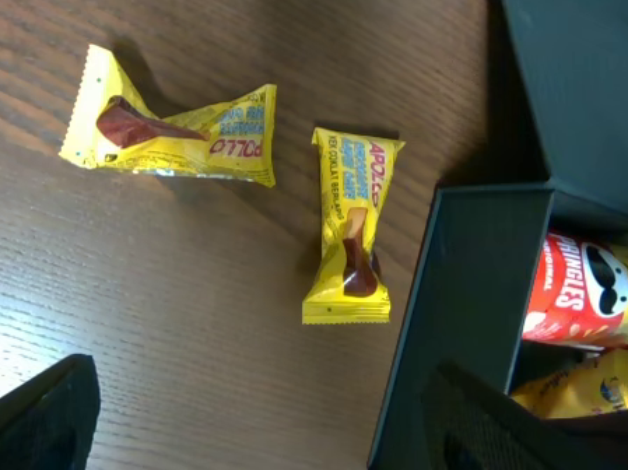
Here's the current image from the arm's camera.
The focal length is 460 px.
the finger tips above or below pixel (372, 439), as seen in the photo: above
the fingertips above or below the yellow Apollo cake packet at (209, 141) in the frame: below
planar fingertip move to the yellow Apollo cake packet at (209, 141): 2 cm left and 1 cm up
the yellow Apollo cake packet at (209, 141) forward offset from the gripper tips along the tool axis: 13 cm
